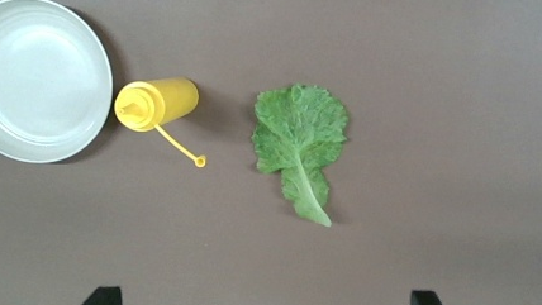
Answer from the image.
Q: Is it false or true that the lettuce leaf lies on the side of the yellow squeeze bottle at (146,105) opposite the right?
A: False.
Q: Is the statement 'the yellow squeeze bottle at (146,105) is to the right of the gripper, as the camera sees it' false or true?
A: False.
